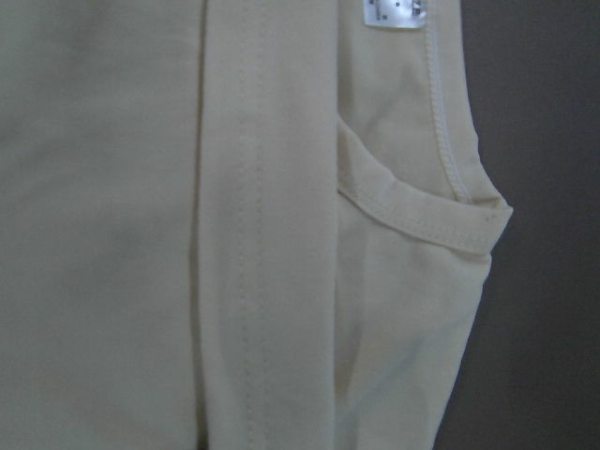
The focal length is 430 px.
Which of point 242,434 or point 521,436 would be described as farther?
point 521,436

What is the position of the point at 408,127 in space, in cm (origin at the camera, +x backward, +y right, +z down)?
(-16.5, 4.1, -3.6)

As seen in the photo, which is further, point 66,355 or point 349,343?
point 349,343

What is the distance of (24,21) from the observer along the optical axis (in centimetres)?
13.1

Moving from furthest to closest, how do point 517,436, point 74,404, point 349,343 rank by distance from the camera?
1. point 517,436
2. point 349,343
3. point 74,404

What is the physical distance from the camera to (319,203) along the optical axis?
152 millimetres

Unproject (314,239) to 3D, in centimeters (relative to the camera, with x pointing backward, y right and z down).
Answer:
(-15.1, 0.5, 0.6)

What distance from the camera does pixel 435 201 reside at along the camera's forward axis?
16.4 centimetres

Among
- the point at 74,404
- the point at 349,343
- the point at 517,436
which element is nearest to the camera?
the point at 74,404

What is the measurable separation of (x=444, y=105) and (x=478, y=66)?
2.5 centimetres

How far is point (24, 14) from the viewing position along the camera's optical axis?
0.429 feet

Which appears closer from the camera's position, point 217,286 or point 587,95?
point 217,286

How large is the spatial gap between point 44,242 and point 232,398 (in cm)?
7.7

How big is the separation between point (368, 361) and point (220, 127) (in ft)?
0.32

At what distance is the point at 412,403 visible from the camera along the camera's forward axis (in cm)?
15.8

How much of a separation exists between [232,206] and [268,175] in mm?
16

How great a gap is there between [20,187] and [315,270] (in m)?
0.10

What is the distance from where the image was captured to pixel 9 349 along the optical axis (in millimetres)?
126

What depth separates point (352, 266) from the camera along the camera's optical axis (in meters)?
0.16

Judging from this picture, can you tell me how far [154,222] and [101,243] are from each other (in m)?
0.02

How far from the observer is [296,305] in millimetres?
149

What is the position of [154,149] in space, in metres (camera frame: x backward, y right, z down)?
(-0.140, -0.048, -0.024)

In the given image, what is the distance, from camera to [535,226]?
0.592 ft
